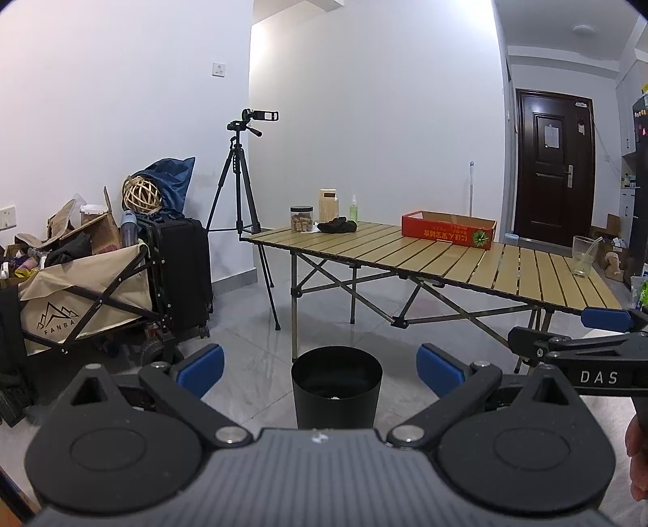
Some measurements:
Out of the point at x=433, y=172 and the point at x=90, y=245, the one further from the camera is the point at x=433, y=172.
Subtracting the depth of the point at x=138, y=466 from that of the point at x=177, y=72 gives 120 cm.
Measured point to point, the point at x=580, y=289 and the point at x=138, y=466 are 85 cm apart.
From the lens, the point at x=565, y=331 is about 122 cm away.
